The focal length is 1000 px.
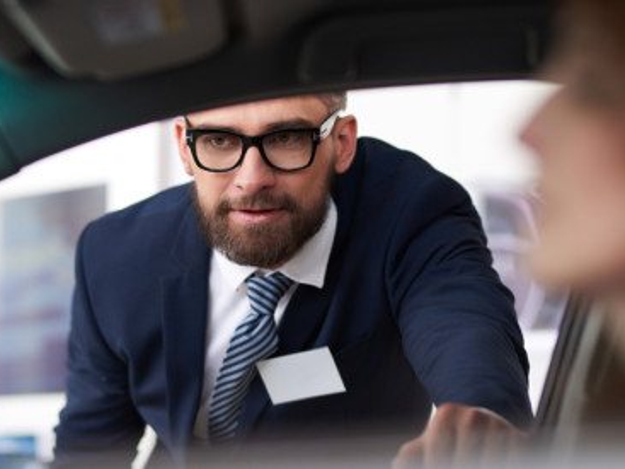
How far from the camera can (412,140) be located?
15.1 ft

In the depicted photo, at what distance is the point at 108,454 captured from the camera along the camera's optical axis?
7.06 feet

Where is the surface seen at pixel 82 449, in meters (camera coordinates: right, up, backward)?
(-0.49, -0.46, -2.12)

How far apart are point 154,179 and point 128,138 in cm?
47

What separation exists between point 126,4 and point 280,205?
1039 mm

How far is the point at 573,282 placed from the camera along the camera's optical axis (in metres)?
0.69

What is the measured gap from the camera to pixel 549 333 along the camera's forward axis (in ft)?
8.67

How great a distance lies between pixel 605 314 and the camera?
5.87ft

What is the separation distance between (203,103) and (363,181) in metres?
0.87

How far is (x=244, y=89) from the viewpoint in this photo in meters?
1.33

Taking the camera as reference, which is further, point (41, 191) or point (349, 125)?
point (41, 191)

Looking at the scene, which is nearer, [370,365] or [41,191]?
[370,365]

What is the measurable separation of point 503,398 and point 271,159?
2.52 ft

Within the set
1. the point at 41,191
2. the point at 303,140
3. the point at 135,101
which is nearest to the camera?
the point at 135,101

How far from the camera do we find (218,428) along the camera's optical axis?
80.5 inches

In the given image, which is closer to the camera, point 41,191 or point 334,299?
point 334,299

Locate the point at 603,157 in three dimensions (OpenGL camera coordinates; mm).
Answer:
(192, 51, -668)

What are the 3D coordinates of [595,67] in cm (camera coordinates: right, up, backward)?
(20, 12, -71)

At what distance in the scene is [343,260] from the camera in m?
2.07

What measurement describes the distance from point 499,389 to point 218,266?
2.72ft

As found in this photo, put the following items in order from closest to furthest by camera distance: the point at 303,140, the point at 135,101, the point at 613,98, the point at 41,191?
the point at 613,98, the point at 135,101, the point at 303,140, the point at 41,191

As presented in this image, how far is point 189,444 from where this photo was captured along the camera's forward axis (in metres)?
2.03

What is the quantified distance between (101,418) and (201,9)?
3.96ft
